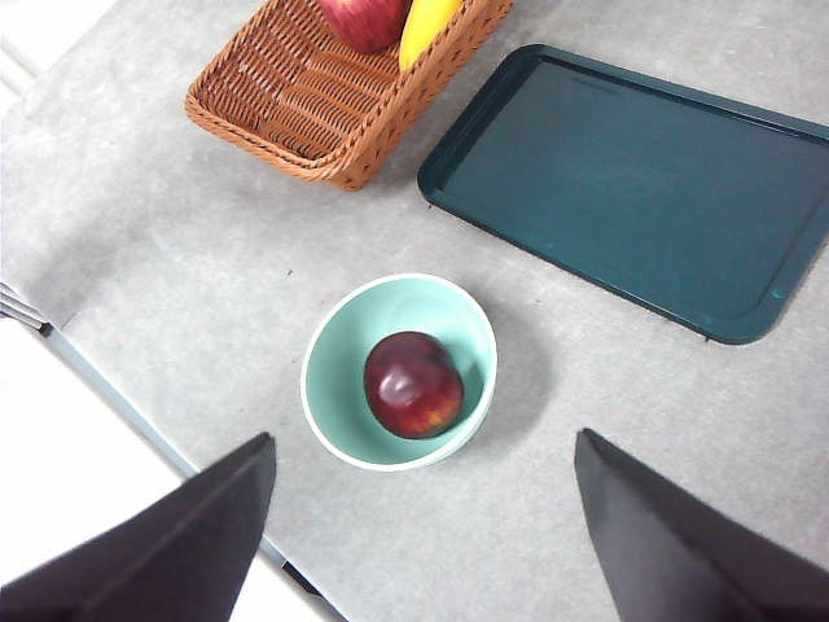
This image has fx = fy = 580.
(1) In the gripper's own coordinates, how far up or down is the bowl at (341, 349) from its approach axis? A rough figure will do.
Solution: 95 mm down
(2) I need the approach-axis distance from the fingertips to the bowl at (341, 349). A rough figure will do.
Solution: 252 mm
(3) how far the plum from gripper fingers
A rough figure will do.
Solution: 211 mm
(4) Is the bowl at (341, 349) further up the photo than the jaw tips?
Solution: yes
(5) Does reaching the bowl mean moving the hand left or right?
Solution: left
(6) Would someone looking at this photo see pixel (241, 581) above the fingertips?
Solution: no
